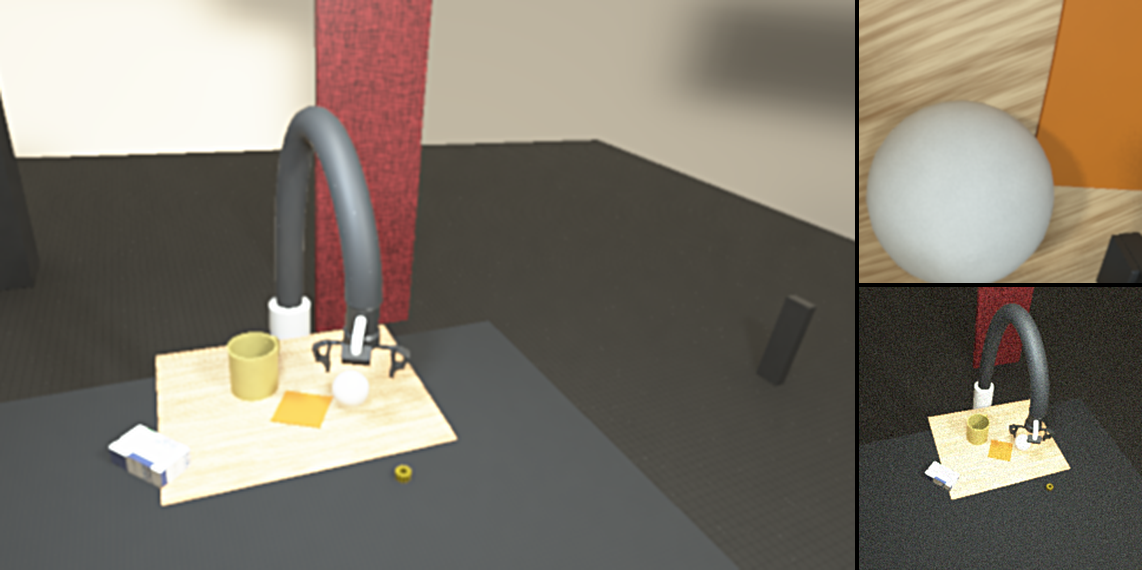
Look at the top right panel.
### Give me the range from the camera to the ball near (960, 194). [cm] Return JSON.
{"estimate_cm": 11}

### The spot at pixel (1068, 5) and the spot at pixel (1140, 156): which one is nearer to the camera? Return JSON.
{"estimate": "spot at pixel (1068, 5)"}

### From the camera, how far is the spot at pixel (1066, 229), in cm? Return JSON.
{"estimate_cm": 21}

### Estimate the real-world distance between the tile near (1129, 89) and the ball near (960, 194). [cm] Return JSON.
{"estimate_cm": 10}

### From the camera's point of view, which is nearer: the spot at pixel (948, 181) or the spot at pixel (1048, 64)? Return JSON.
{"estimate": "spot at pixel (948, 181)"}

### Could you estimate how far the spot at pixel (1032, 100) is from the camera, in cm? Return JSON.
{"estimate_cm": 17}

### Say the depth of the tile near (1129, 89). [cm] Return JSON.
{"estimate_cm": 18}

